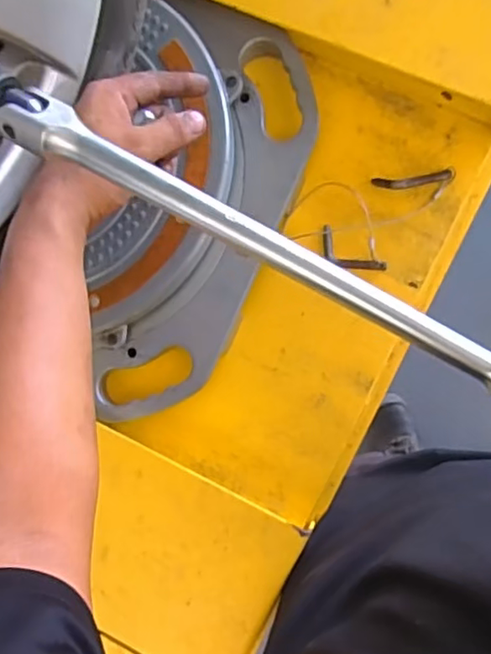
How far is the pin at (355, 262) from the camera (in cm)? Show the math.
Edges: (322, 229), (385, 271)
Real size ~ 7.0 cm
Apparent size = sqrt((385 - 322)**2 + (271 - 229)**2) = 76 px
Focal length ~ 590 px
Distance from the camera = focal length * real size / apparent size = 590 * 7.0 / 76 = 54.3 cm
